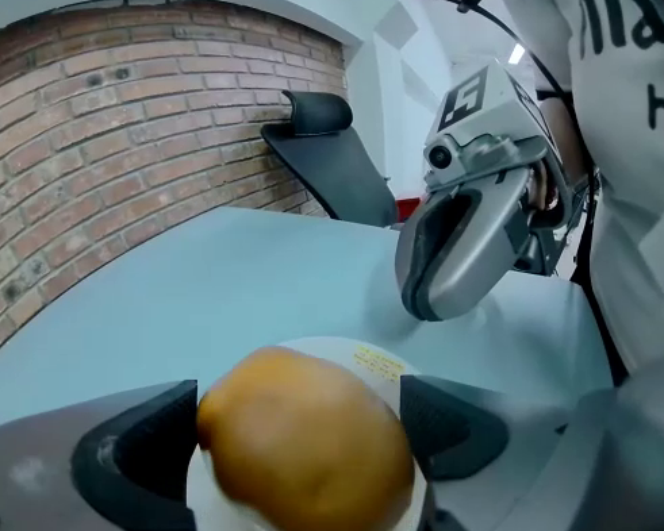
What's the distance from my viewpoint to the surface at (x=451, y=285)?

Roughly 9.8cm

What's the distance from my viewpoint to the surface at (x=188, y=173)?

Roughly 46.4cm

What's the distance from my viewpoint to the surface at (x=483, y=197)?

Roughly 11.4cm

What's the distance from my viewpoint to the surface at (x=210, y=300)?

Roughly 20.6cm

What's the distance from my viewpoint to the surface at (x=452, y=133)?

Roughly 13.2cm

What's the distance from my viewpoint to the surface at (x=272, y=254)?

Roughly 28.5cm

